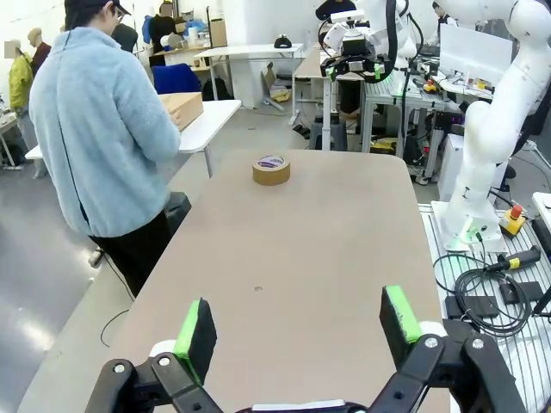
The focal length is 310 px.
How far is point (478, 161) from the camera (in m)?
0.714
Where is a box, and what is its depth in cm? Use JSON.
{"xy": [188, 103], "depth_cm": 131.8}
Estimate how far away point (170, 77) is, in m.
3.112
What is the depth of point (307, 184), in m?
0.875
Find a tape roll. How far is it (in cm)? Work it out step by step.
Pixel: (270, 169)
Endpoints: (253, 170), (290, 170)
Size in pixels = 290 - 253 = 37 px
Real size ≈ 10.4 cm
Distance = focal length × real size / size in pixels = 310 × 10.4 / 37 = 87.1 cm
